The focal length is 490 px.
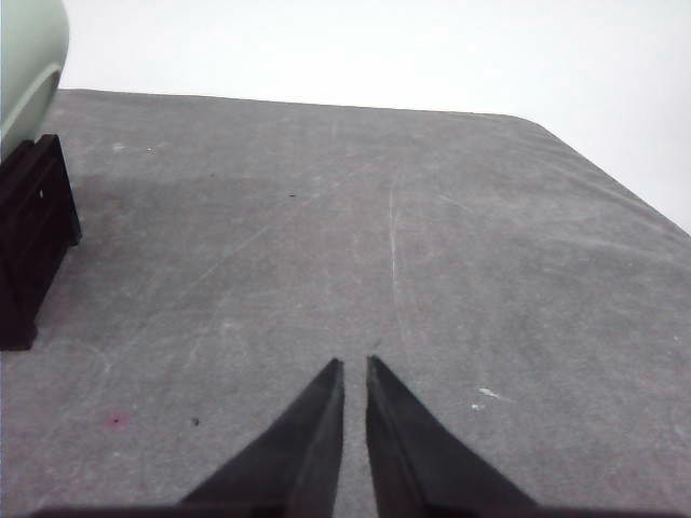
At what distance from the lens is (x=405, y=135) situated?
62.3 cm

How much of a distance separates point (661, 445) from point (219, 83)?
62.3 centimetres

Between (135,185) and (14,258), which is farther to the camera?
(135,185)

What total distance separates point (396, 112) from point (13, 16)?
54.2 cm

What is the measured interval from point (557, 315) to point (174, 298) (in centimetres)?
25.8

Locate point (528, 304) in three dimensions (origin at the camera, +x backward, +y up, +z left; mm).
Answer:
(-347, -33, -123)

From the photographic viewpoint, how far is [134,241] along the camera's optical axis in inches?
14.22

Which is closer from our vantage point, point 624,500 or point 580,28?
point 624,500

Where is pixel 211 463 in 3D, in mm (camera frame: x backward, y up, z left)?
(-221, -93, 65)

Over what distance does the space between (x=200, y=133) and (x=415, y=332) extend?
14.68 inches

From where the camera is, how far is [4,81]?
204 mm

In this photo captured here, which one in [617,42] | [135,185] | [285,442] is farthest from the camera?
[617,42]

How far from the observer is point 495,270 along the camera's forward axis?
1.245 feet

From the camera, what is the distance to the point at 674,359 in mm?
315

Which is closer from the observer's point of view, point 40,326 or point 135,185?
point 40,326

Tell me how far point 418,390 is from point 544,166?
16.02 inches

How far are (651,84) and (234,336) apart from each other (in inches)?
29.04

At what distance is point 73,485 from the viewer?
206 mm

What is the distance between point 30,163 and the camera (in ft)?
0.89

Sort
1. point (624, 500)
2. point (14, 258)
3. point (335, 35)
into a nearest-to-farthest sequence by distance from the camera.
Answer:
point (624, 500) → point (14, 258) → point (335, 35)

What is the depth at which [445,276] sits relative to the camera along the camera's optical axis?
1.198ft

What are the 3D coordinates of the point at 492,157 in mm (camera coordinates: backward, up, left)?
(-592, 122, -167)

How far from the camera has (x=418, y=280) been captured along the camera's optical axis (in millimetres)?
359
